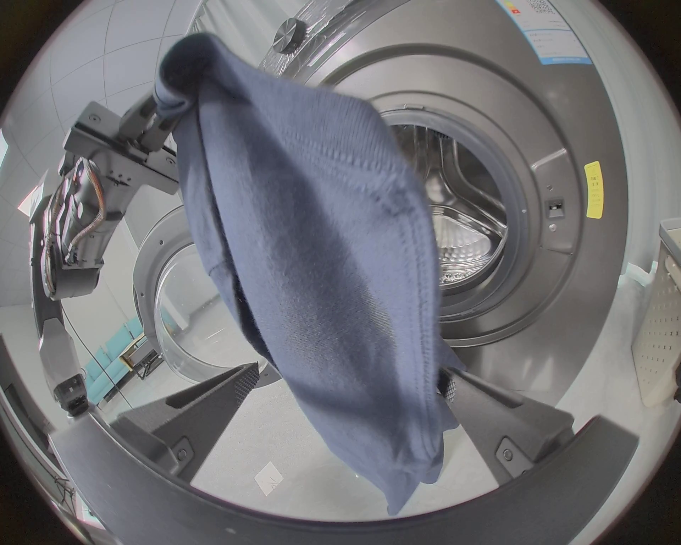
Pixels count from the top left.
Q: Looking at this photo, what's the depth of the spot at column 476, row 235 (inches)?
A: About 16.5 inches
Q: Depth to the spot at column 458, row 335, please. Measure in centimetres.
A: About 27.3 centimetres
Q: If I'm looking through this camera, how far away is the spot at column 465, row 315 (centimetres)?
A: About 24.6 centimetres
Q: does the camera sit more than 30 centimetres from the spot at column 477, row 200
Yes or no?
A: Yes
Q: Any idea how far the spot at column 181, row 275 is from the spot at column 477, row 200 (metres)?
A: About 0.680 metres
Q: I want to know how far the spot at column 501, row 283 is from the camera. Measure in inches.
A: About 7.3 inches
